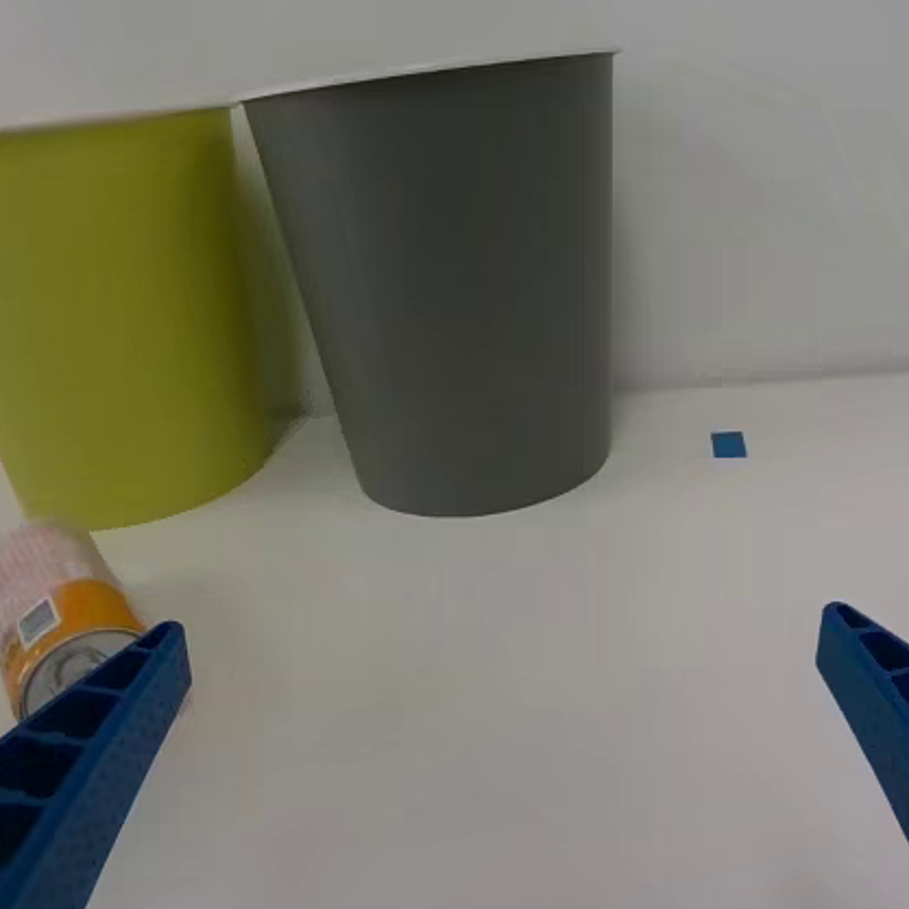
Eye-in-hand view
[INFO] the gray bin real width (m): 0.16
[INFO] more distant: the gray bin or the can at (x=51, y=609): gray bin
